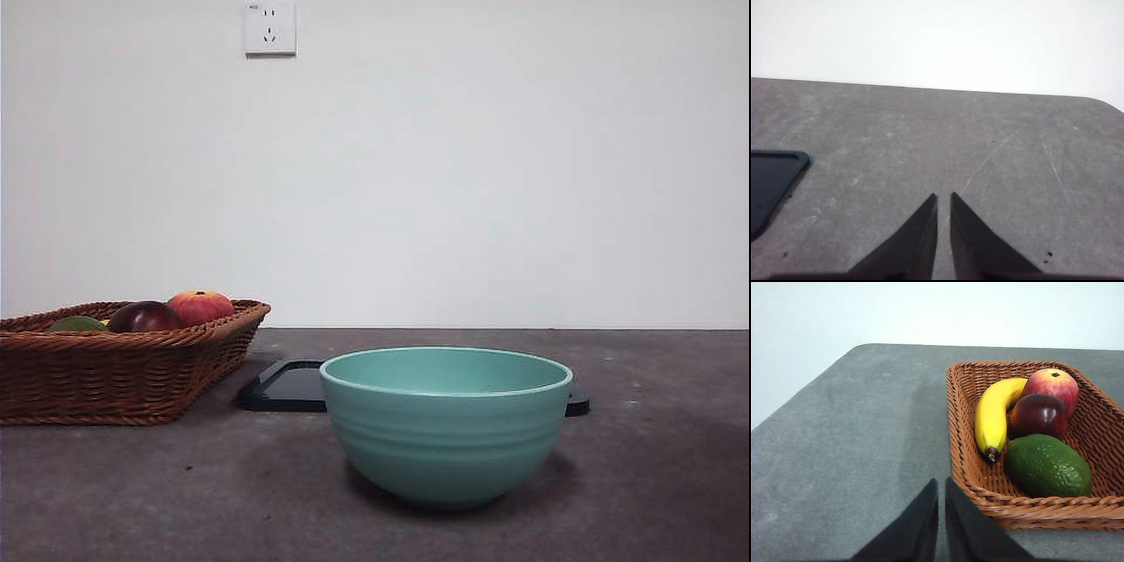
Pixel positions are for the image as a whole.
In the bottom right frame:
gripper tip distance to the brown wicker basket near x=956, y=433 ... 137 millimeters
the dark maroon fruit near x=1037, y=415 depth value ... 290 millimeters
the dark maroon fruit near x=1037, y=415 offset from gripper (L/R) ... 104 millimeters to the right
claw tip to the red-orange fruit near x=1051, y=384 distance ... 258 millimeters
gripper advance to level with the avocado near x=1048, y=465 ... 96 millimeters
